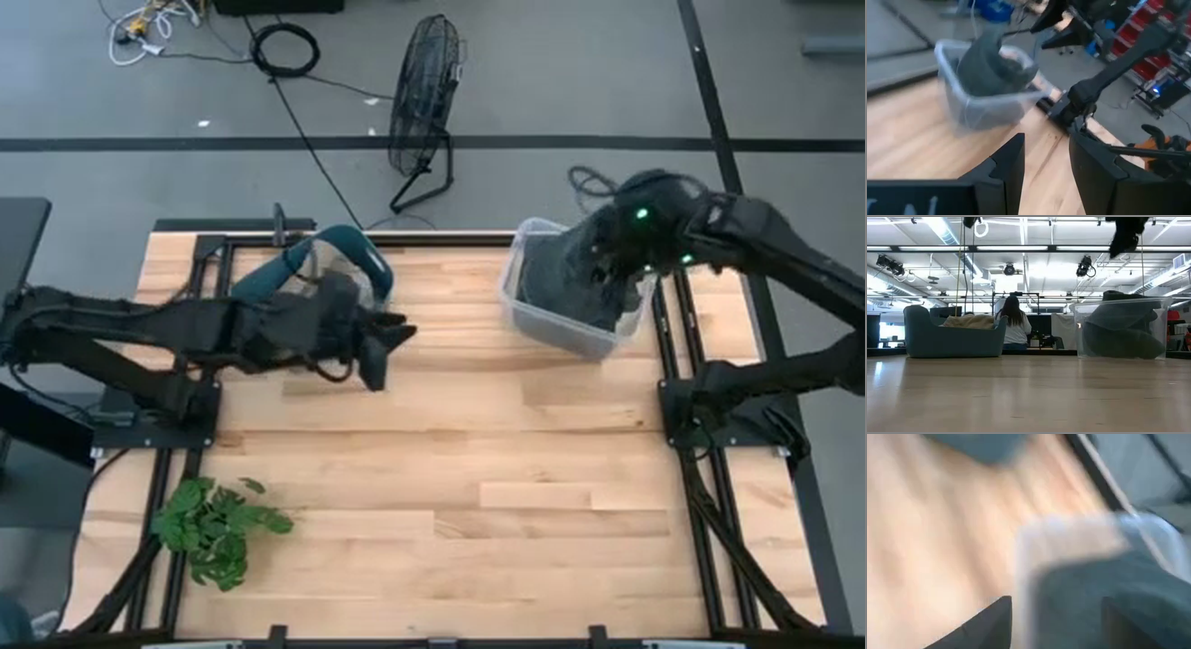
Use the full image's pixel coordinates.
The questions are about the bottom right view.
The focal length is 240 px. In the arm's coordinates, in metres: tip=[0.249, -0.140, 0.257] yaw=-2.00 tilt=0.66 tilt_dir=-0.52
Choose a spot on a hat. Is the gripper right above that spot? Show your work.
Hat: pixel (1135, 615)
Going straight down, the gripper lands at: (1030, 629)
Offset right in the picture ≈ 0.023 m
Offset up in the picture ≈ -0.006 m (measured parallel to the ground, though from here the point appears above the landing spot)
Picture right, in the arm's axes = (cos(yaw), sin(yaw)) = (cos(-2.00), sin(-2.00)) = (-0.416, -0.909)
Picture up, in the arm's axes = (-sin(yaw), cos(yaw)) = (0.909, -0.416)
Move = offset right × picture right + offset up × picture up = 0.023 × (-0.416, -0.909) + (-0.006) × (0.909, -0.416) = (-0.015, -0.018) m
Target = tip + move = (0.249, -0.140) + (-0.015, -0.018) = (0.234, -0.158) m
Distance to move = √((-0.015)² + (-0.018)²) = 0.023 m
Lined up (within 0.02 m)? 0.023 ≥ 0.02, so no
